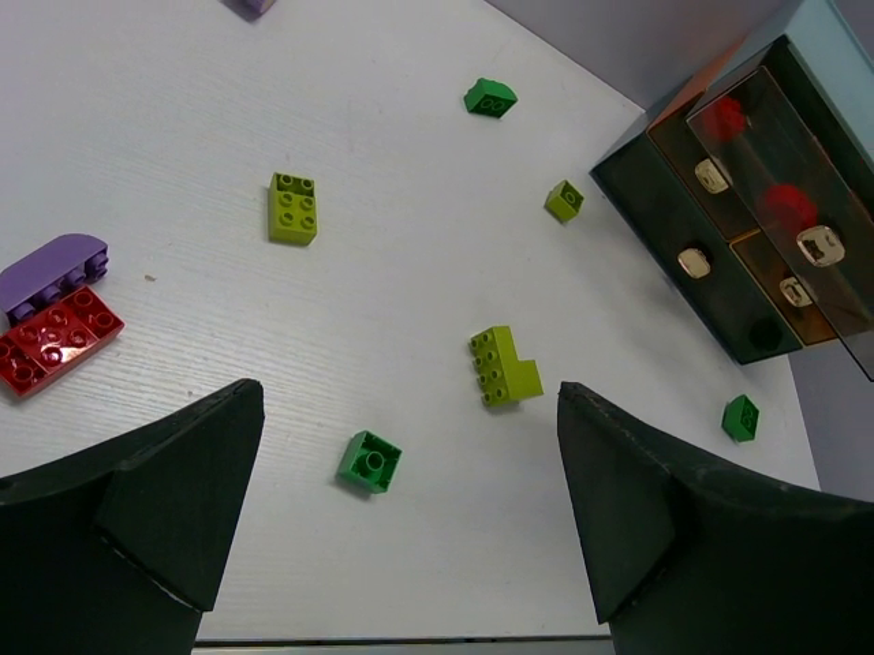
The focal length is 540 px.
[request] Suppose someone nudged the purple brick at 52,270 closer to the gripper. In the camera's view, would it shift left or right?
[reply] Right
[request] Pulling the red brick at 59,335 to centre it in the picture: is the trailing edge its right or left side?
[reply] Left
